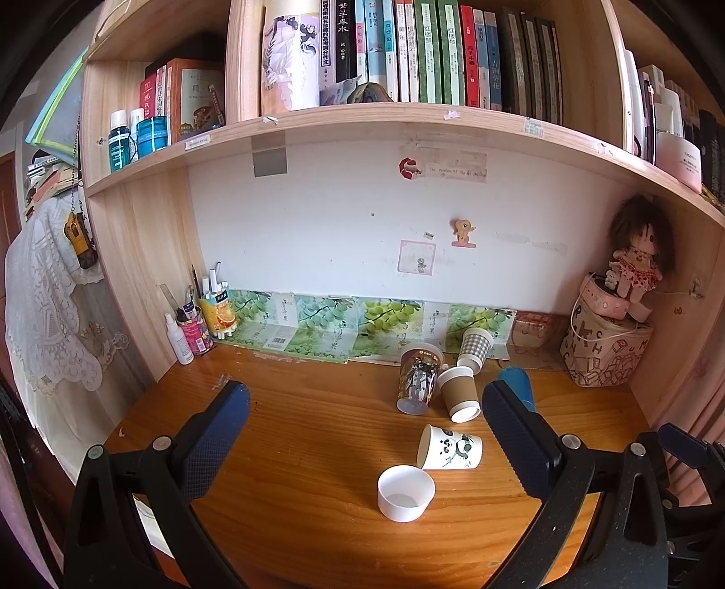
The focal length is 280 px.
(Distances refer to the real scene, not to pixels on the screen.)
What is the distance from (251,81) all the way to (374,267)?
0.436m

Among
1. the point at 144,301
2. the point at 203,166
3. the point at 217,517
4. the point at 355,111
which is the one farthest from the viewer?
the point at 203,166

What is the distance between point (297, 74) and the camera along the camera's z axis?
7.97 inches

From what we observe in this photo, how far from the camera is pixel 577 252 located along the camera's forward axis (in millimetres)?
470

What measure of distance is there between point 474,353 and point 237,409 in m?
0.510

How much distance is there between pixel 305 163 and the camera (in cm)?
50.1

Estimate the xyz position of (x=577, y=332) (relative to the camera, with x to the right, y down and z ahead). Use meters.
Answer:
(0.478, 0.066, 0.488)

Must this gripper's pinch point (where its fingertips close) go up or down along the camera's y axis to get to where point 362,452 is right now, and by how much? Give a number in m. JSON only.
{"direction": "down", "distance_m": 0.204}

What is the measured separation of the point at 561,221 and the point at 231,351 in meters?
0.804

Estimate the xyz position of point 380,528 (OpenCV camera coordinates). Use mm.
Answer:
(23, 305, 285)

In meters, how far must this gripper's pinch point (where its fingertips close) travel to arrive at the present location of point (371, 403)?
0.392

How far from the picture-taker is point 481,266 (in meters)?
0.539

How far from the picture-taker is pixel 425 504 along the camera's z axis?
0.248 m

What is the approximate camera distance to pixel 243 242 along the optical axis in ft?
2.016

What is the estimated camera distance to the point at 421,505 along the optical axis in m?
0.246

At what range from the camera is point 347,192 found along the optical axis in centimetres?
51.9

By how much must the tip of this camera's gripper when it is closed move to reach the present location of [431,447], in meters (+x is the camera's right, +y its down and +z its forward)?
(0.092, 0.162, 0.205)

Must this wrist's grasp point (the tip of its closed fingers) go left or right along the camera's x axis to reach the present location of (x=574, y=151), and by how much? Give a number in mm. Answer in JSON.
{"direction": "right", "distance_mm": 203}

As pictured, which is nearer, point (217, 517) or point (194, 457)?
point (194, 457)

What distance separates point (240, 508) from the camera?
0.297 m

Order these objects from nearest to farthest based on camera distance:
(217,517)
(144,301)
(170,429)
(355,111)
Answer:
(355,111) < (217,517) < (170,429) < (144,301)

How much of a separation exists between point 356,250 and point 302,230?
0.124 m

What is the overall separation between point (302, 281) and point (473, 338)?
0.404 meters

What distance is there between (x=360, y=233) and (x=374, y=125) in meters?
0.337

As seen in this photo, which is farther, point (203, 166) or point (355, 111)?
point (203, 166)

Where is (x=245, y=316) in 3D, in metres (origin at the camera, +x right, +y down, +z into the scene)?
(-0.327, 0.037, 0.724)

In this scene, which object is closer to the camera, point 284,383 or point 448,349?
point 284,383
